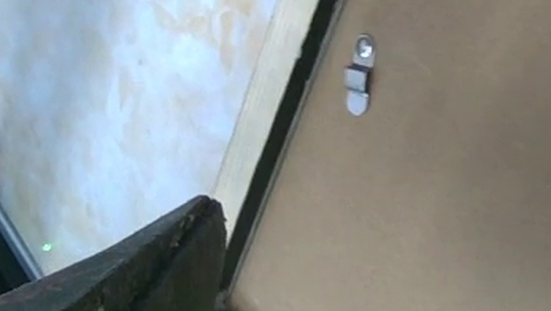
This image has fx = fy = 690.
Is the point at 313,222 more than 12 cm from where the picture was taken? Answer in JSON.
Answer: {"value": true}
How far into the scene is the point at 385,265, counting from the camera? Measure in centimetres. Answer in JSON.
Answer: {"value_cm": 20.2}
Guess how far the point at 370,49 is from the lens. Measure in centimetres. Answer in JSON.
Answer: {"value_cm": 19.3}
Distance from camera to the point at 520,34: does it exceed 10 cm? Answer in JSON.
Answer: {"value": true}
